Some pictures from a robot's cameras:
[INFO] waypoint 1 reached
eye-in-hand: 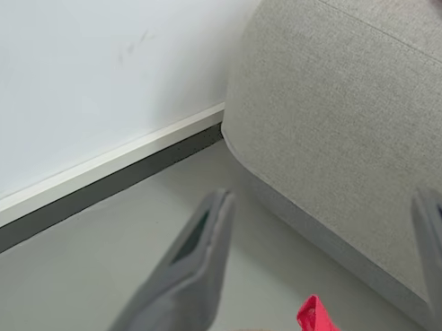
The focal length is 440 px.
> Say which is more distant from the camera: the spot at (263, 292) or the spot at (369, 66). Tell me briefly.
Looks like the spot at (263, 292).
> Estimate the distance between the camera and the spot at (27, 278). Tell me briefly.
52.4 centimeters.
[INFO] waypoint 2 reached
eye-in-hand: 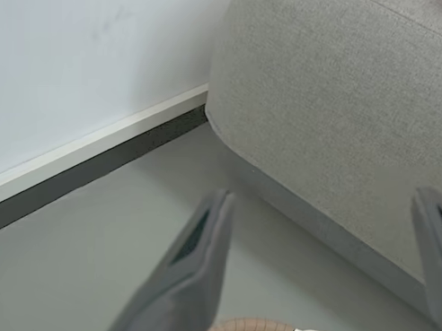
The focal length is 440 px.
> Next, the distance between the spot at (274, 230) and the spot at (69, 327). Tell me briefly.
Around 25.5 centimeters, point to point.
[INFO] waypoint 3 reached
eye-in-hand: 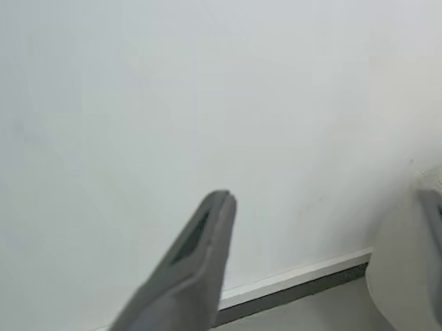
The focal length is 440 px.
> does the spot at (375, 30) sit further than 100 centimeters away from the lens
No.
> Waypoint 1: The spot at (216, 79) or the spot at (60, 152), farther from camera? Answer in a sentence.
The spot at (216, 79) is further.
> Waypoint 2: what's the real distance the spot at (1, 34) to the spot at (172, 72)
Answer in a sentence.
The distance is about 22.8 centimeters.
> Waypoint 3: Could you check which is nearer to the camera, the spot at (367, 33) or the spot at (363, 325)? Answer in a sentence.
That would be the spot at (367, 33).
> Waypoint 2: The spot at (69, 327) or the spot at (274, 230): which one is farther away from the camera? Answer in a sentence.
That's the spot at (274, 230).
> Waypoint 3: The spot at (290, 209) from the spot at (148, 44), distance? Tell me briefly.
Close to 32.5 centimeters.
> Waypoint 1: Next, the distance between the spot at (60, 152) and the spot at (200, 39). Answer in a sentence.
The distance is about 22.1 centimeters.
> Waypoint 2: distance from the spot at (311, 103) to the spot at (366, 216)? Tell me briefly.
About 12.5 centimeters, straight-line.
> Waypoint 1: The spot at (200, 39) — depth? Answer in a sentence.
That's 59.1 centimeters.
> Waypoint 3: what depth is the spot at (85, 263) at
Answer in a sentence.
It's about 57.1 centimeters away.
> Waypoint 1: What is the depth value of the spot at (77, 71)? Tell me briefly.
Roughly 49.2 centimeters from the viewpoint.
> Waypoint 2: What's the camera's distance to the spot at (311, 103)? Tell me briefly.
Estimated at 41.5 centimeters.
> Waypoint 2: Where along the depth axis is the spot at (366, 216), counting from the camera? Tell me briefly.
About 42.1 centimeters from the camera.
